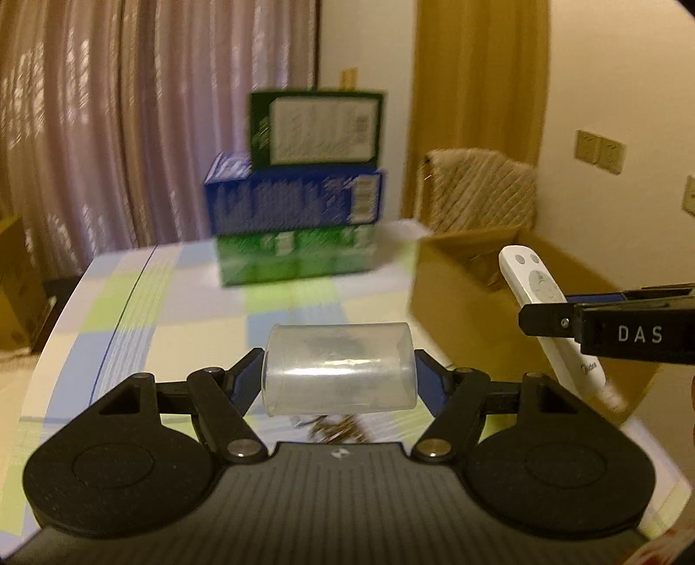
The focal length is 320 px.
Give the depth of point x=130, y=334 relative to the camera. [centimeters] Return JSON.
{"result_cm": 41.2}

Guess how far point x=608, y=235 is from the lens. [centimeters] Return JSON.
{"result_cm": 67.4}

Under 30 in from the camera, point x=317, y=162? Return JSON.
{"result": true}

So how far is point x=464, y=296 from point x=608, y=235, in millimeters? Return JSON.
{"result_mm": 705}

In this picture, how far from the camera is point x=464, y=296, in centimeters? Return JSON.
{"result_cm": 34.9}

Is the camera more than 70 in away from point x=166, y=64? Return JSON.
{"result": false}

